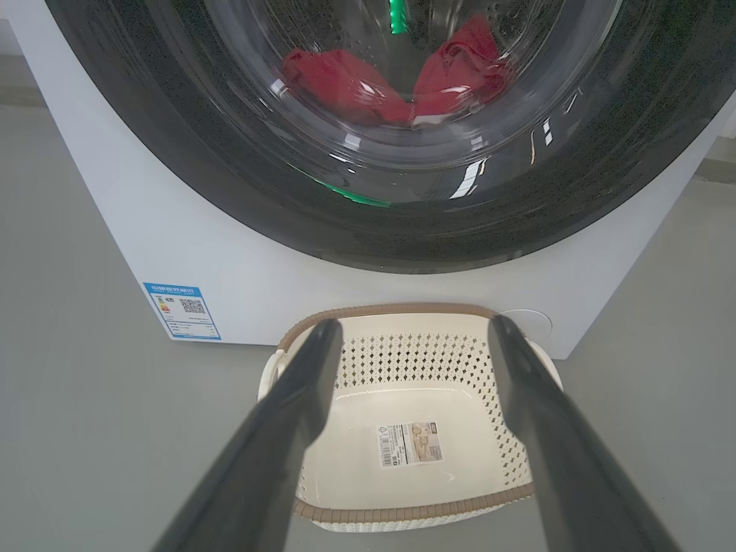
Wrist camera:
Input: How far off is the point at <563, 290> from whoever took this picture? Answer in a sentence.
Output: The point at <563, 290> is at a depth of 17.0 inches.
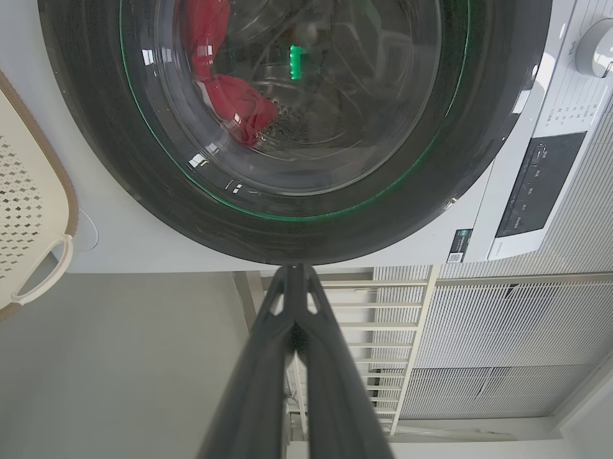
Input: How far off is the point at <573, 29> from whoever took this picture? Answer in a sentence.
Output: The point at <573, 29> is at a depth of 12.5 inches.
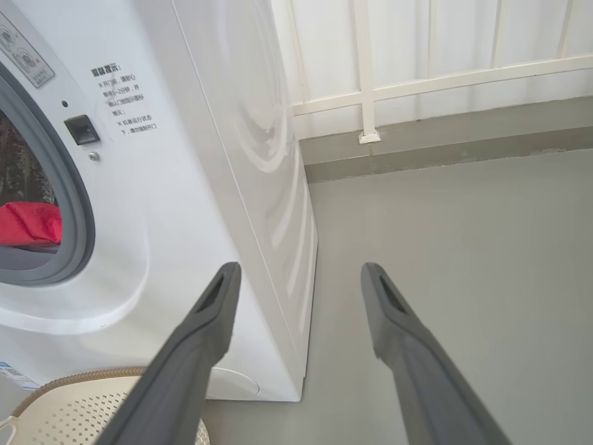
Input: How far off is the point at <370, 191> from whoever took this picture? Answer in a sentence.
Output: The point at <370, 191> is at a depth of 35.7 inches.
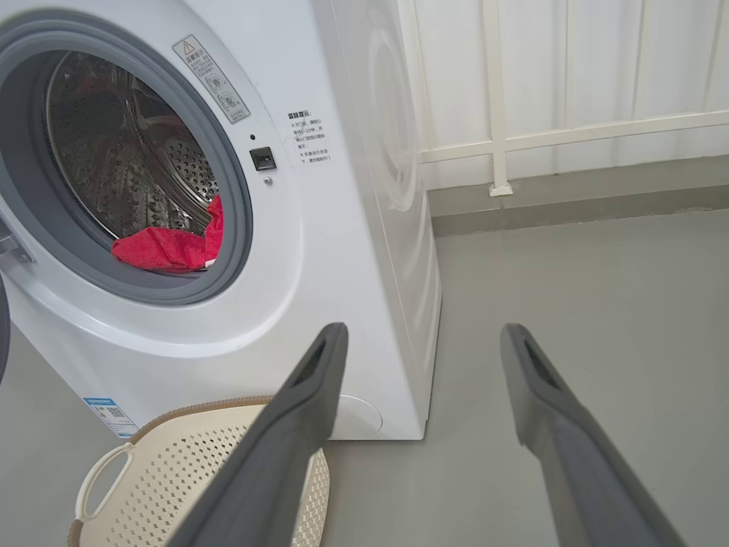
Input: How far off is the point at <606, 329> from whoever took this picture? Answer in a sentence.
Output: The point at <606, 329> is at a depth of 26.3 inches.
